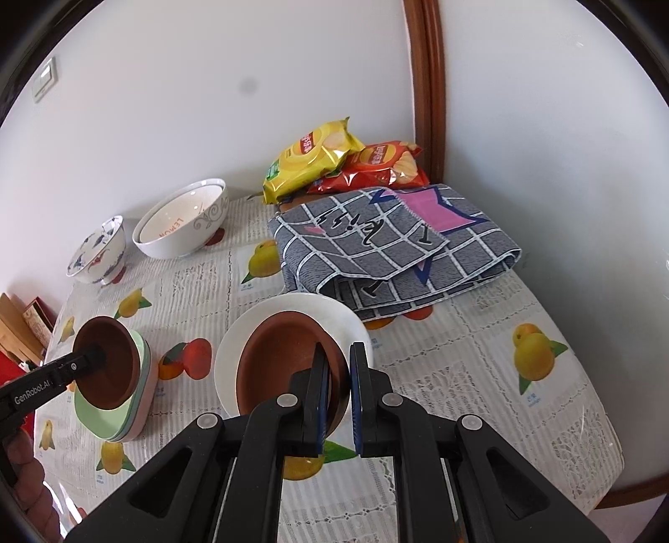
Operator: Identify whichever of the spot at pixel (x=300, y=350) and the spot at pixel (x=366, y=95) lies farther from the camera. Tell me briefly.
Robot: The spot at pixel (x=366, y=95), I'd say.
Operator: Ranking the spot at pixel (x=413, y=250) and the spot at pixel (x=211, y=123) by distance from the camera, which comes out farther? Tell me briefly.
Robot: The spot at pixel (x=211, y=123), by depth.
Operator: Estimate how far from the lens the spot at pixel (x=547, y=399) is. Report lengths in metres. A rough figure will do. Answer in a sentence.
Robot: The spot at pixel (x=547, y=399) sits about 0.17 meters away.
